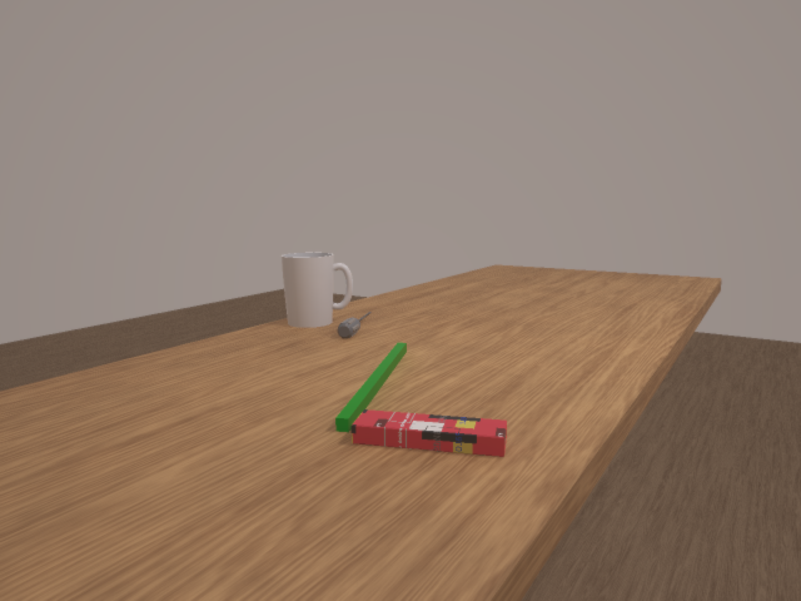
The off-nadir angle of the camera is 80°.
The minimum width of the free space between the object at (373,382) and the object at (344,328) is 8.5 centimeters.
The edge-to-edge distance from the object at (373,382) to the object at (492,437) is 0.9 centimeters.
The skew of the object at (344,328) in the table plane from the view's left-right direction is 77°.
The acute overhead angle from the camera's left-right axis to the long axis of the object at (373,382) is 79°.
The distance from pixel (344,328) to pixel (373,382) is 21.6 centimeters.
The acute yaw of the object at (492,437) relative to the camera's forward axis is 77°.
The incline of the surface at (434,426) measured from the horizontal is 2°.
